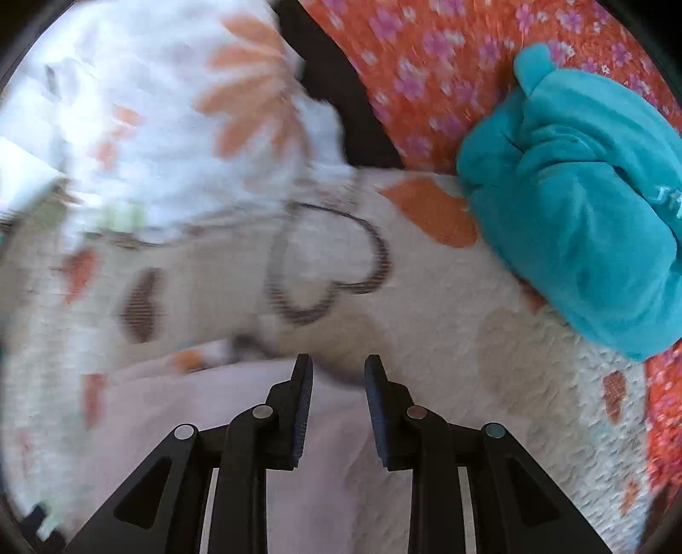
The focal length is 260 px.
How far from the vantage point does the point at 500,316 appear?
7.13 inches

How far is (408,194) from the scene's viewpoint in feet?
0.802

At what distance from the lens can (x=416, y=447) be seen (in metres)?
0.064

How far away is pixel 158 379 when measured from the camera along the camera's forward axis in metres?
0.165

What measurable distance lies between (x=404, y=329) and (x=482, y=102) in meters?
0.256

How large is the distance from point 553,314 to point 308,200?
0.822 feet

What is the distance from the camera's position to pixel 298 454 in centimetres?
6.6

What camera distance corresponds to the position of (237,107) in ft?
0.529

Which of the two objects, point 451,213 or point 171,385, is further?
point 451,213

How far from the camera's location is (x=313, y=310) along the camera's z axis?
0.193 m

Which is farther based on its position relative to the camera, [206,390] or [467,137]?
[467,137]

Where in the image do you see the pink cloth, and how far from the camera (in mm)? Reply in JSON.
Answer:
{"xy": [350, 503], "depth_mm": 113}

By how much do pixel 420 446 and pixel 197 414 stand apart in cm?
15.4

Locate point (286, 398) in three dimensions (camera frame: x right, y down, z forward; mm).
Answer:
(-17, 36, 83)

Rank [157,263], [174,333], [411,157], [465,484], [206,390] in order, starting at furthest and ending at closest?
[411,157] > [157,263] > [174,333] > [206,390] > [465,484]

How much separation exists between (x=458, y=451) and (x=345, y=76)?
0.996 feet

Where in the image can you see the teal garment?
(576, 205)

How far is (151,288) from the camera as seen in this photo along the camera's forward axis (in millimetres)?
215

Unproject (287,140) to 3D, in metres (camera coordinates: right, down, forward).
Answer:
(-0.044, -0.136, 0.202)
